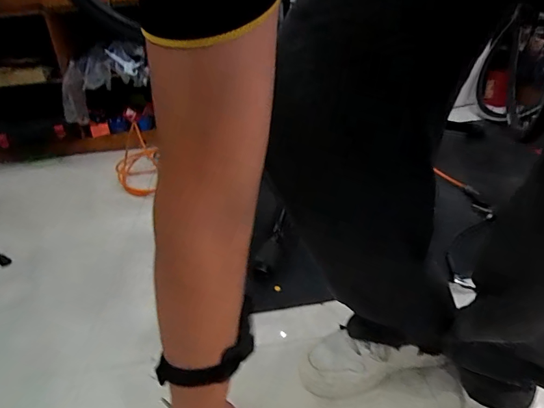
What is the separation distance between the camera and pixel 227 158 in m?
0.26

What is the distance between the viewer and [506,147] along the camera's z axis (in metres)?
1.57

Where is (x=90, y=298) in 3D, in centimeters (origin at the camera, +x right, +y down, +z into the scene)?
(-45.3, 23.6, 97.0)

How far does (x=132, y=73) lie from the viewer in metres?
1.74

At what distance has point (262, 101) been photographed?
0.26 m

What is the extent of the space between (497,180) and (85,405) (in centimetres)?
157.7

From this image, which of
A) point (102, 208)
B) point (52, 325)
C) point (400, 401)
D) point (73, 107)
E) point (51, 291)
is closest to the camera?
point (400, 401)

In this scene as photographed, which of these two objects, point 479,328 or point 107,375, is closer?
point 479,328

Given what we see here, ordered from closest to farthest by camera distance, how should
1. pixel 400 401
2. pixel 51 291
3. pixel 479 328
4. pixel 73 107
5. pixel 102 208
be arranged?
pixel 479 328, pixel 400 401, pixel 51 291, pixel 102 208, pixel 73 107

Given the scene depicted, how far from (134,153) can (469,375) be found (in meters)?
1.38

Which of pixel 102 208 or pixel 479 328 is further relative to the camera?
pixel 102 208

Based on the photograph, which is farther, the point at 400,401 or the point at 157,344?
the point at 157,344

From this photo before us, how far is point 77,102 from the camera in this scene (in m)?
1.76

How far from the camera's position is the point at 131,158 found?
1.54 m

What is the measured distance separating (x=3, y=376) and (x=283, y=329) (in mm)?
633

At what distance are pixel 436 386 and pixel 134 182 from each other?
1193 millimetres

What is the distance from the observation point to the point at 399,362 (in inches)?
25.83

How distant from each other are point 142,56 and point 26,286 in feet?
4.03

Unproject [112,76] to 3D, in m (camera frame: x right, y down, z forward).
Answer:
(-0.691, -0.549, 1.680)

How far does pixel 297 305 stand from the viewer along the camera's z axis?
82.3 cm

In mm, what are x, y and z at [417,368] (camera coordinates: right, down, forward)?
(243, 275, 650)

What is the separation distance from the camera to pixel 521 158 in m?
1.54

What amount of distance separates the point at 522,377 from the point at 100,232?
120.7 cm
